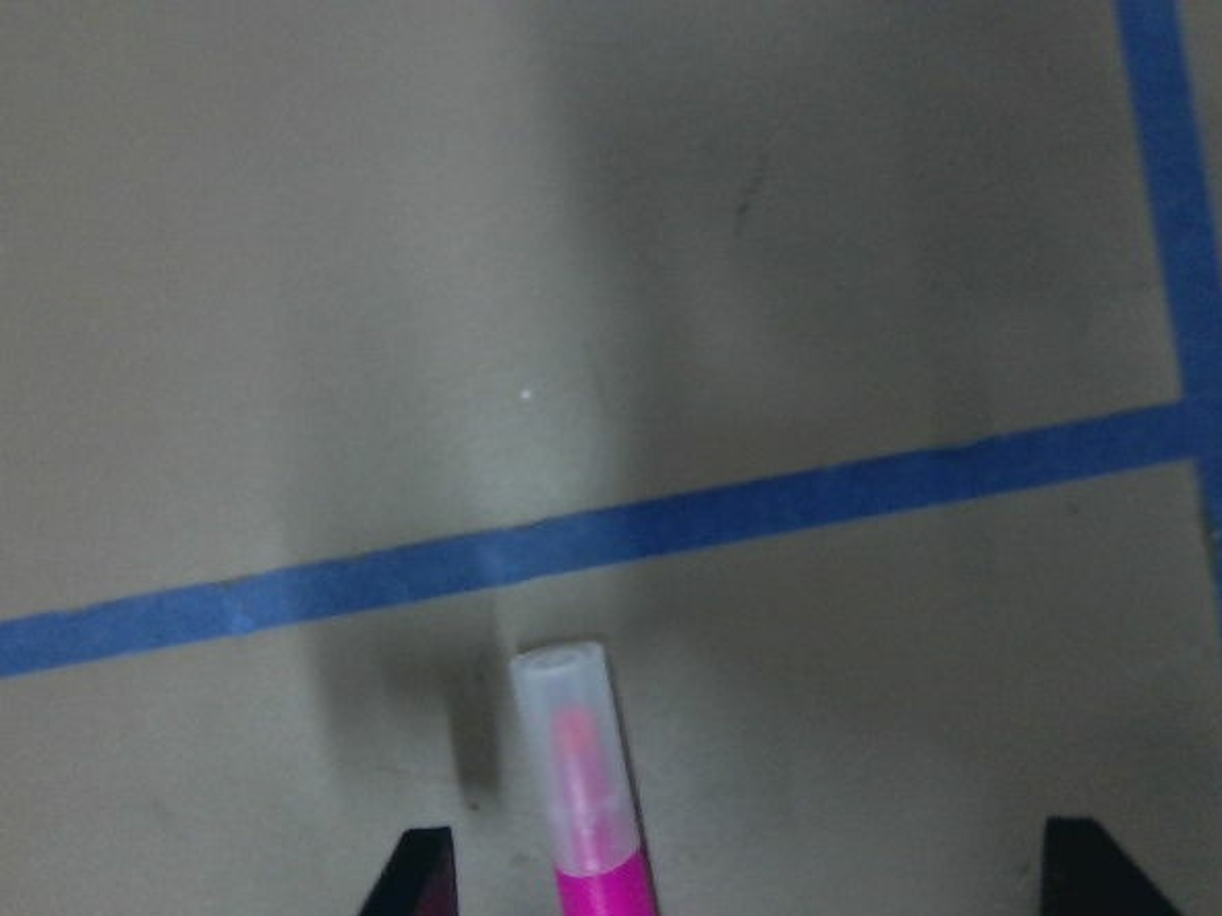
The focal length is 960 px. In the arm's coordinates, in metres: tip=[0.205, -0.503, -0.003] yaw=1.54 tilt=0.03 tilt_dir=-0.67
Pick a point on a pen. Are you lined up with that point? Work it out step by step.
Pen: at (597, 827)
Where the gripper would land: (739, 818)
Error right in the image ≈ -0.024 m
Error up in the image ≈ 0.000 m
Image right, in the arm's axes = (cos(yaw), sin(yaw)) = (cos(1.54), sin(1.54)) = (0.031, 1.000)
Image up, in the arm's axes = (-sin(yaw), cos(yaw)) = (-1.000, 0.031)
Move = error right × image right + error up × image up = -0.024 × (0.031, 1.000) + 0.000 × (-1.000, 0.031) = (-0.001, -0.024) m
Target = tip + move = (0.205, -0.503) + (-0.001, -0.024) = (0.204, -0.527) m
Distance to move = √((-0.001)² + (-0.024)²) = 0.024 m
Lined up (within 0.02 m)? 0.024 ≥ 0.02, so no
